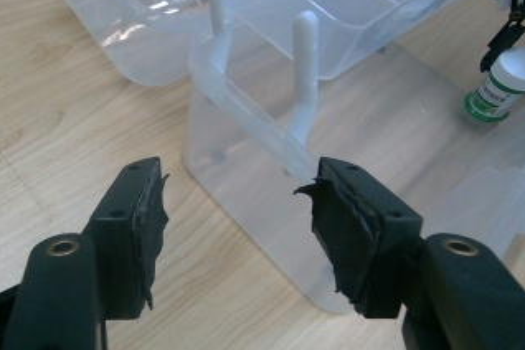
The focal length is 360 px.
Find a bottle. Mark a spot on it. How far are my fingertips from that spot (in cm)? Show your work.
Where the fingertips would meet: pixel (230, 176), depth ≈ 10.8 cm
Bottle: pixel (522, 68), depth ≈ 30.4 cm
Forward = object depth − fingertip depth = 30.4 − 10.8 = 19.6 cm
Right of the fingertips ≈ 25.8 cm
Down from the fingertips ≈ -10.1 cm
Straight-line distance = √(forward² + right² + down²) = √(19.6² + 25.8² + (-10.1)²) = 33.9 cm
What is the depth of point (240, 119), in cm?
18.3
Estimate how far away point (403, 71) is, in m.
0.382
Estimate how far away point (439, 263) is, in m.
0.068
